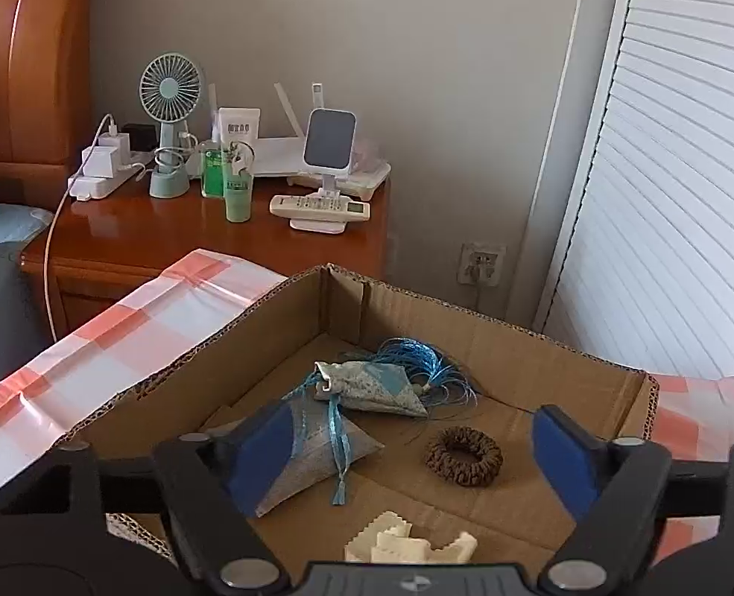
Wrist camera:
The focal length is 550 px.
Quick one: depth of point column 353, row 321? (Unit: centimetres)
41.6
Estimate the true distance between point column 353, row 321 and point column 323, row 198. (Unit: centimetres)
40.8
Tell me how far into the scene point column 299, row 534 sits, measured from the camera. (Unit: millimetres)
274
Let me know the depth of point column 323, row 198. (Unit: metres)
0.788
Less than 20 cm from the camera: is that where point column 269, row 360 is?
nope
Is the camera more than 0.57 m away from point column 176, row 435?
nope
